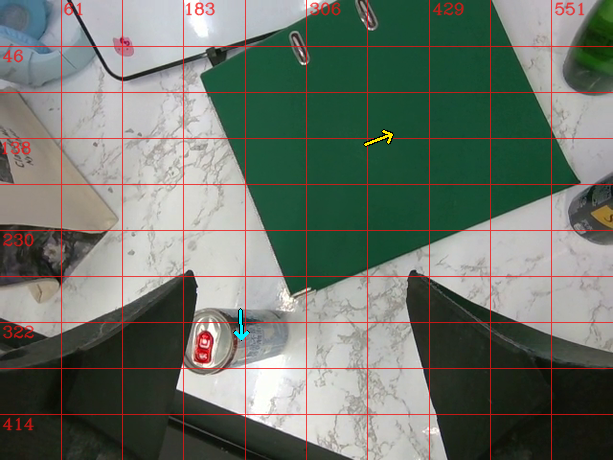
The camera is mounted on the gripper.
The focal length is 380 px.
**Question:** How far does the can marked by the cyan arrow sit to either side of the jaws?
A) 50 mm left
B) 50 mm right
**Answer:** A

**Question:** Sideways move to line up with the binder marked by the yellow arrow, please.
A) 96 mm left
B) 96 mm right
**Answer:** B

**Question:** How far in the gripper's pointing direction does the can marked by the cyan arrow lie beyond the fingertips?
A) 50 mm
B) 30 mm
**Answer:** A

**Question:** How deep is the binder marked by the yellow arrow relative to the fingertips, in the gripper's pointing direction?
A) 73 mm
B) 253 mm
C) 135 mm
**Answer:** B

